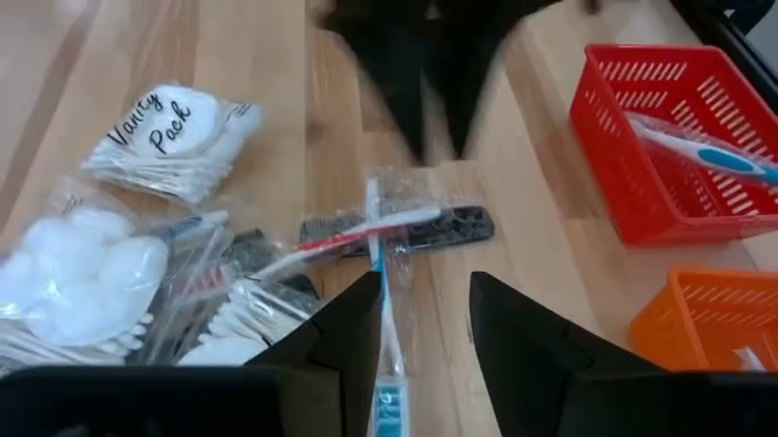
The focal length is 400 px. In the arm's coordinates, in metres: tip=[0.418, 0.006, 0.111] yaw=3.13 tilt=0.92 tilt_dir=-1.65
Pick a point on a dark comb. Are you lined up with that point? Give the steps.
Dark comb: pixel (413, 232)
Where the gripper would land if lowered straight down: (389, 374)
Error right in the image ≈ 0.015 m
Error up in the image ≈ 0.087 m
Image right, in the arm's axes = (cos(yaw), sin(yaw)) = (cos(3.13), sin(3.13)) = (-1.000, 0.012)
Image up, in the arm's axes = (-sin(yaw), cos(yaw)) = (-0.012, -1.000)
Move = error right × image right + error up × image up = 0.015 × (-1.000, 0.012) + 0.087 × (-0.012, -1.000) = (-0.016, -0.087) m
New position = tip + move = (0.418, 0.006) + (-0.016, -0.087) = (0.402, -0.081) m
Length of the move = √((-0.016)² + (-0.087)²) = 0.088 m
Lined up (within 0.02 m)? 0.088 ≥ 0.02, so no
